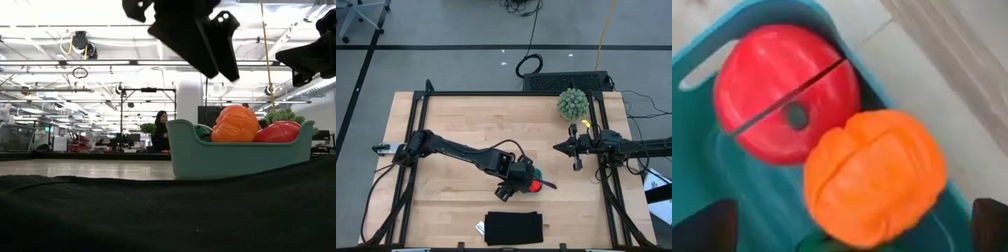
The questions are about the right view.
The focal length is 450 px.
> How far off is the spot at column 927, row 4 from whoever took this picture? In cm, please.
21.7 cm
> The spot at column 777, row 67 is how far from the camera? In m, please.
0.165 m
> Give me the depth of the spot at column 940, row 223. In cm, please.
20.5 cm
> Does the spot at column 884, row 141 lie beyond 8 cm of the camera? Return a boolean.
true
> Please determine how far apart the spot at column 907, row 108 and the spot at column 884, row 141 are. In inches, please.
2.9 in
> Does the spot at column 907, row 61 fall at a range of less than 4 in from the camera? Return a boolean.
false
